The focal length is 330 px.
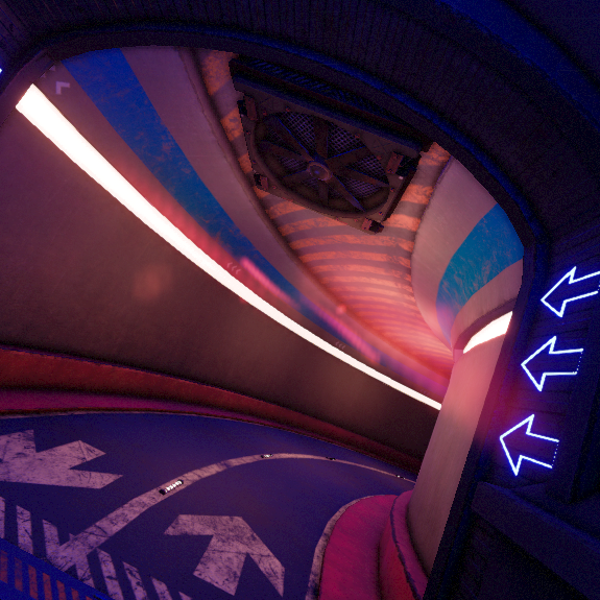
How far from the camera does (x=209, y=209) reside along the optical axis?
1672 centimetres

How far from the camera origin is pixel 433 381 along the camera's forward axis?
39397 millimetres

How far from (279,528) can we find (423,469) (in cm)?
580

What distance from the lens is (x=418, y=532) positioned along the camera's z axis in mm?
9514

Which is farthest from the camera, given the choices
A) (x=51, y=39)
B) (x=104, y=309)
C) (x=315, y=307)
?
(x=315, y=307)

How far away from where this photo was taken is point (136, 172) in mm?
12958

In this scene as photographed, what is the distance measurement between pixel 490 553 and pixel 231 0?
1164 centimetres

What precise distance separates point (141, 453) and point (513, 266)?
1263cm

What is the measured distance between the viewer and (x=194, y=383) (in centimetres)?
2106

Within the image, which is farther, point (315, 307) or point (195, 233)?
point (315, 307)

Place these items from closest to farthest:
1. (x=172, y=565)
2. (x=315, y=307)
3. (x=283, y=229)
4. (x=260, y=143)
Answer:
(x=172, y=565), (x=260, y=143), (x=283, y=229), (x=315, y=307)

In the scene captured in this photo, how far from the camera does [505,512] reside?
4.37 m

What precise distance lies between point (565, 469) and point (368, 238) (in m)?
13.5

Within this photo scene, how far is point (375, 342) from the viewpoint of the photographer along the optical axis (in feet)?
112

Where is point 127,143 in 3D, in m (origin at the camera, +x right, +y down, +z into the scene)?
(-6.11, -5.56, 11.93)

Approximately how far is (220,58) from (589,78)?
29.5 feet

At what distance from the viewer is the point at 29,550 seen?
5556 mm

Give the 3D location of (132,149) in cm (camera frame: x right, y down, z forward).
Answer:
(-610, -546, 1221)

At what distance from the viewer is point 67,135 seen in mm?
10808

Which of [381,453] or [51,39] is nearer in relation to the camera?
[51,39]

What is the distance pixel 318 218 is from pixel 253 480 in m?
12.3

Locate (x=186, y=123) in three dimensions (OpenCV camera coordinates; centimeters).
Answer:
(-398, -617, 1176)
